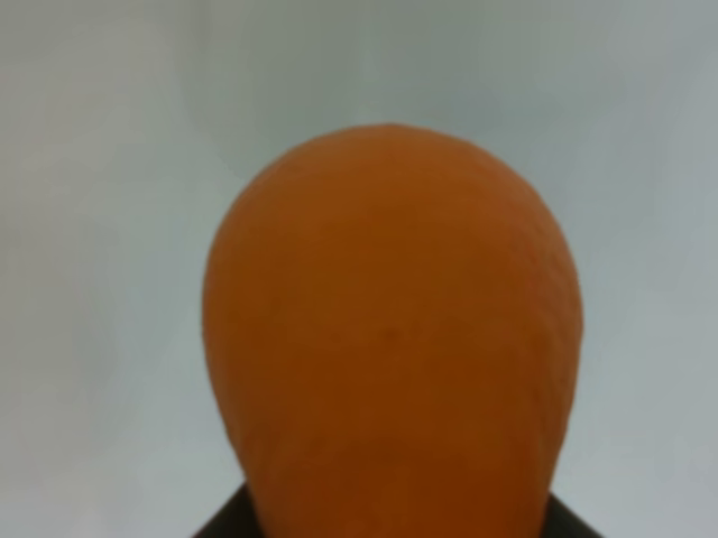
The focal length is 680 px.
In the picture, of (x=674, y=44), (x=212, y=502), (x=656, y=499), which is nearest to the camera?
(x=656, y=499)

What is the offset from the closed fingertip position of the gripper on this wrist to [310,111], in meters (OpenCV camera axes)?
(-0.021, -0.086, 0.124)

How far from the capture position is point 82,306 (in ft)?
0.858

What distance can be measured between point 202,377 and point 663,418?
0.647 ft

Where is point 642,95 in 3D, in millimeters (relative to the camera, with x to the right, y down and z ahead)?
(99, -62, 244)

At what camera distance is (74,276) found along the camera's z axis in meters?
0.258

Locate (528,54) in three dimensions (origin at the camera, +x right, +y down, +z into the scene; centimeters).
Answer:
(5.8, -7.5, 23.9)

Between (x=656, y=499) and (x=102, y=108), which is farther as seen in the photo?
(x=102, y=108)

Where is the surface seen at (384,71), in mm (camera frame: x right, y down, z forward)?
(8, -70, 240)

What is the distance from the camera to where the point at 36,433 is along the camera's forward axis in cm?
27.5

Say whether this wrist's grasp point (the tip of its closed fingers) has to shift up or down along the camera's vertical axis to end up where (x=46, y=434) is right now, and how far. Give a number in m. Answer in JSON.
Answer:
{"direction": "down", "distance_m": 0.036}

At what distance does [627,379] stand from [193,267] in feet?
0.571

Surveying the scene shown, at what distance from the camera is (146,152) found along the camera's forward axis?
0.247 m

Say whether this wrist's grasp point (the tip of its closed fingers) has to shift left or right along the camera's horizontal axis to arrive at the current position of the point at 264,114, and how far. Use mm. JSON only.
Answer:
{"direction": "left", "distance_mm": 37}

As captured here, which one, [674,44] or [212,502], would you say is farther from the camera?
[212,502]

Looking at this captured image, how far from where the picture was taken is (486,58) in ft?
0.787

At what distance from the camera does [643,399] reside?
0.273m

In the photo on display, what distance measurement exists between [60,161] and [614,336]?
0.217 meters

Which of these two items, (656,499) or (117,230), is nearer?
(656,499)

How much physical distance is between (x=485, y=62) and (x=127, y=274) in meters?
0.152

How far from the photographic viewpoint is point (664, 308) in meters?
0.264

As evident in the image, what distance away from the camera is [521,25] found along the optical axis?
0.778ft

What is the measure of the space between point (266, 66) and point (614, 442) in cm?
19.8

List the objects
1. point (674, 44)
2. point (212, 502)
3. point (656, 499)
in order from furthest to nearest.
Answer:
point (212, 502) > point (674, 44) > point (656, 499)

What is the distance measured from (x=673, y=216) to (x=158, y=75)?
0.631 feet

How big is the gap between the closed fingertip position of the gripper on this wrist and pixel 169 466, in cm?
18.6

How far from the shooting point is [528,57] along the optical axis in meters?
0.240
